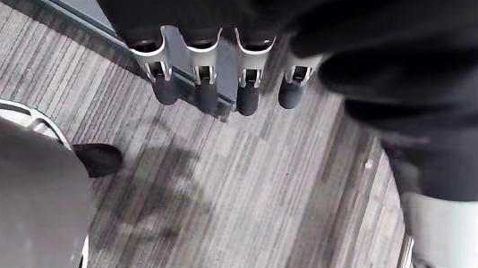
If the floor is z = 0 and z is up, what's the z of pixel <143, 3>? 0.55 m
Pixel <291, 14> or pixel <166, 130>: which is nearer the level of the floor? pixel <166, 130>
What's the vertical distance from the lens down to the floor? 0.62 m
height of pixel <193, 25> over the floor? 0.54 m
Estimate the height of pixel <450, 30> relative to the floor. 0.60 m
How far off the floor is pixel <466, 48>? 0.60 m
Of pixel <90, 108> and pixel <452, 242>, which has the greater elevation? pixel <452, 242>
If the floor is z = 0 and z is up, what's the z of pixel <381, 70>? 0.58 m
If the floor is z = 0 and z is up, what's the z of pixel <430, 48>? 0.59 m
